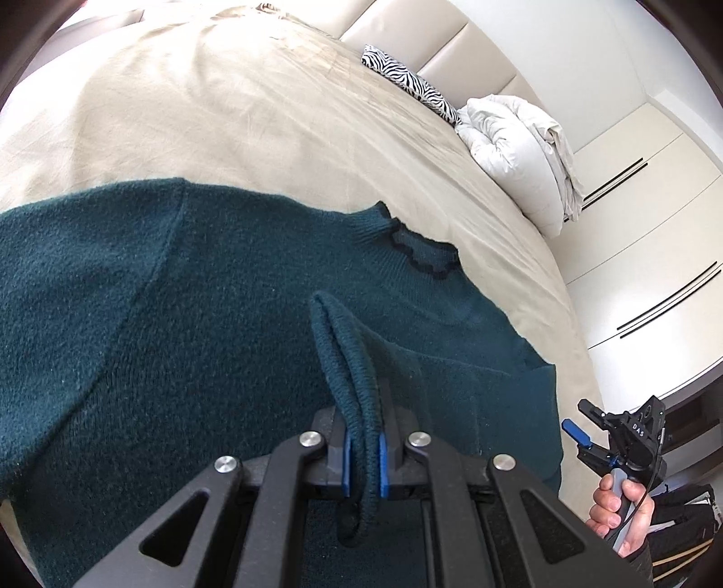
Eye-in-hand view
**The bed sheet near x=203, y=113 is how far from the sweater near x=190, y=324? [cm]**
Around 20.3 cm.

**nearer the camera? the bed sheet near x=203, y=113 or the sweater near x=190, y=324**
The sweater sits closer.

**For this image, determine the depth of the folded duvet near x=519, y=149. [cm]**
That's 78.2 cm.

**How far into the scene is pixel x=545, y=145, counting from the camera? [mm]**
Estimated at 789 mm.

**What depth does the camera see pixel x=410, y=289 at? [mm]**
Approximately 217 mm.

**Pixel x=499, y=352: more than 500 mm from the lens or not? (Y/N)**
N

